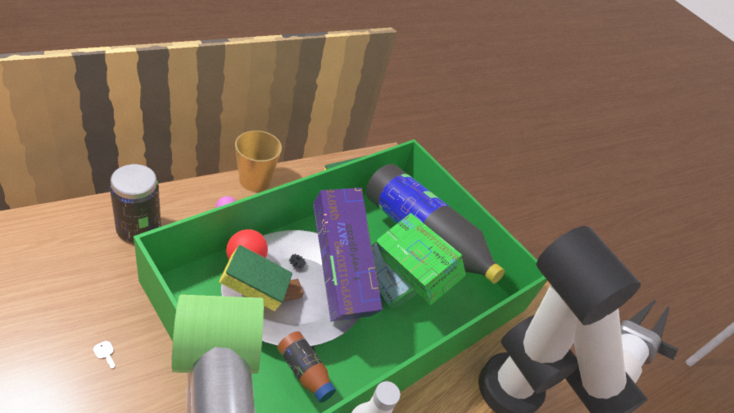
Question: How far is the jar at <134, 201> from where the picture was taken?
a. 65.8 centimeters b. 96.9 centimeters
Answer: b

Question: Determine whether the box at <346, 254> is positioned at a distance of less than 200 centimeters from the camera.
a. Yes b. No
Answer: a

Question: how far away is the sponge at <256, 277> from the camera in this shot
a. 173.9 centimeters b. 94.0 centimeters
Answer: b

